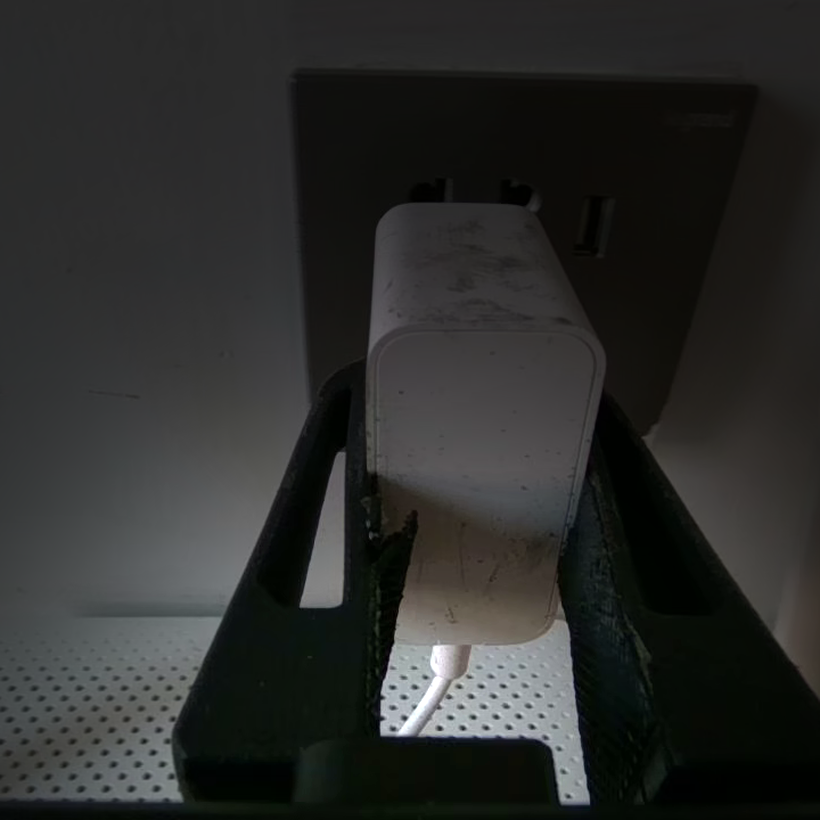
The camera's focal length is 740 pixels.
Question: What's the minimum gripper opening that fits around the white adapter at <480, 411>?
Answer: About 30 mm

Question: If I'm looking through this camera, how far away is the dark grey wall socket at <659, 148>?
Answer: About 141 mm

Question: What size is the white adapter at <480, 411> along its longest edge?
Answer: About 71 mm

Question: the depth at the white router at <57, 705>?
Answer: About 196 mm

